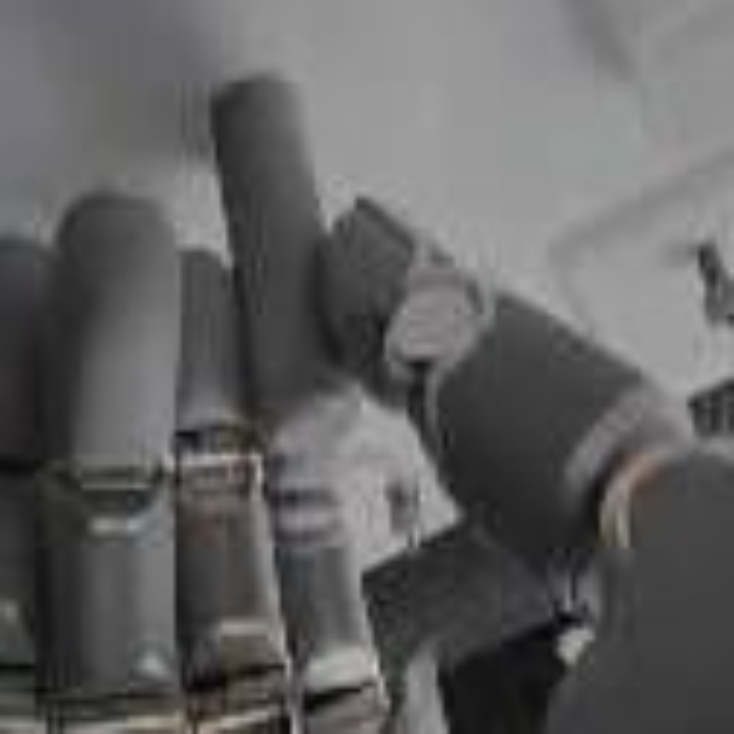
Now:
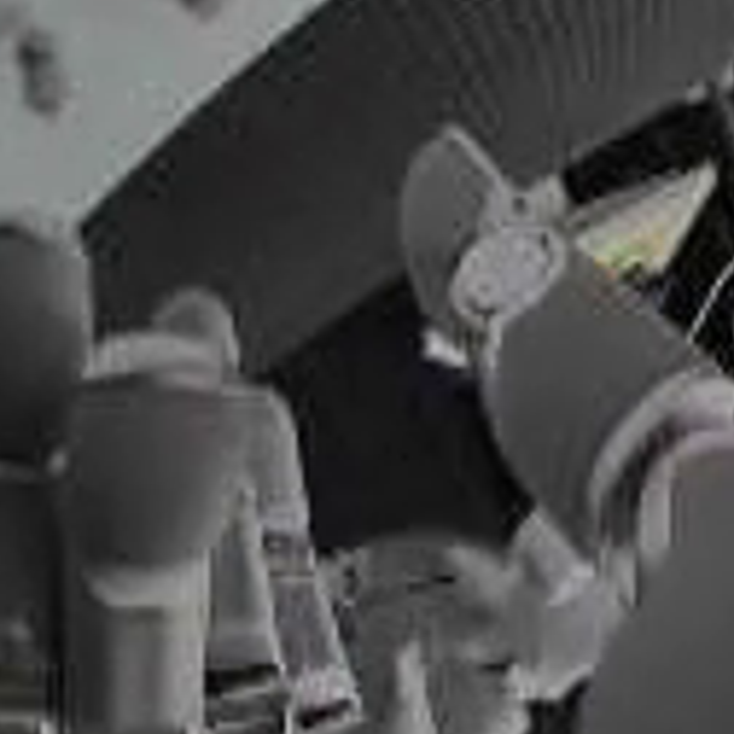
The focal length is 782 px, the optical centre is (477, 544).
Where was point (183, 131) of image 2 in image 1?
[452, 520]
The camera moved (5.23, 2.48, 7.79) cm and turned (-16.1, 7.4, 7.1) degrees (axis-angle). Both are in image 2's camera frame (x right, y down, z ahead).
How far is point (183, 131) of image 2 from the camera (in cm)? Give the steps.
In image 1: (452, 520)
Lens distortion: too large to triangulate
Depth ≈ 29.8 cm
